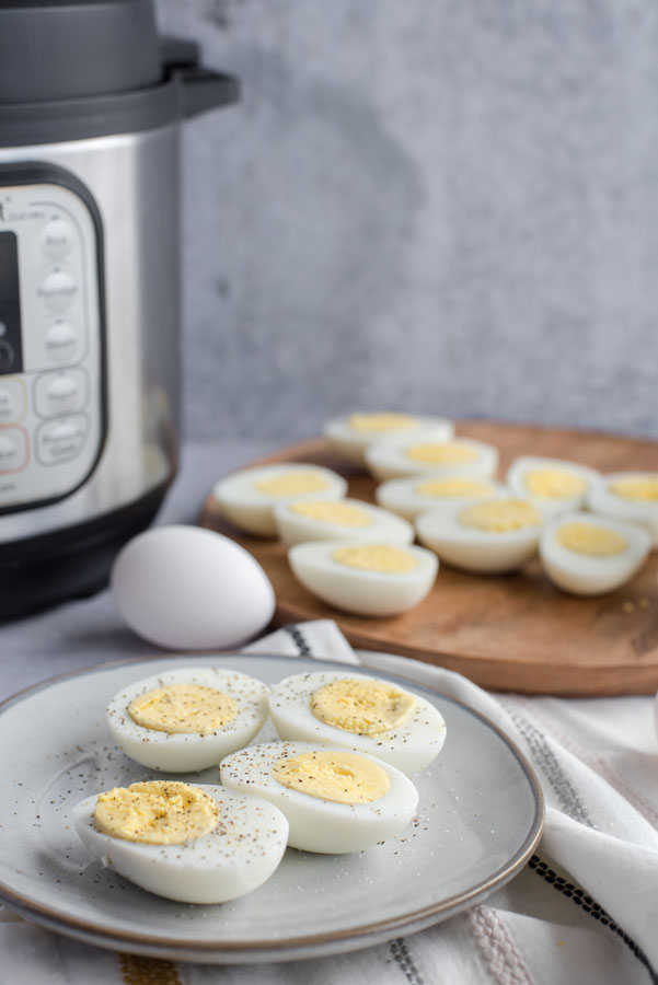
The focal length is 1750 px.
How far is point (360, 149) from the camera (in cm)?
82.6
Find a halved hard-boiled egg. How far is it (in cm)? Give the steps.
Location: (183, 837)
Opposite edges: (73, 822), (284, 850)
Size in the image = sqrt((284 - 73)**2 + (850 - 822)**2) = 213 px
True size ~ 5.4 cm
Depth = focal length * true size / size in the image = 1750 * 5.4 / 213 = 44.4 cm
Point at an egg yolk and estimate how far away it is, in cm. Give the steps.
Location: (156, 812)
Opposite edges: (94, 812), (218, 812)
Size in the image = 218 - 94 = 124 px
True size ~ 3.2 cm
Depth = focal length * true size / size in the image = 1750 * 3.2 / 124 = 45.2 cm
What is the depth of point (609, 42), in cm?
81.6
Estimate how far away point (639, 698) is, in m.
0.599
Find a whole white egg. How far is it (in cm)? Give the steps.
Location: (192, 589)
Opposite edges: (113, 569), (273, 609)
Size in the image = sqrt((273 - 113)**2 + (609 - 569)**2) = 165 px
True size ~ 5.6 cm
Depth = focal length * true size / size in the image = 1750 * 5.6 / 165 = 59.4 cm
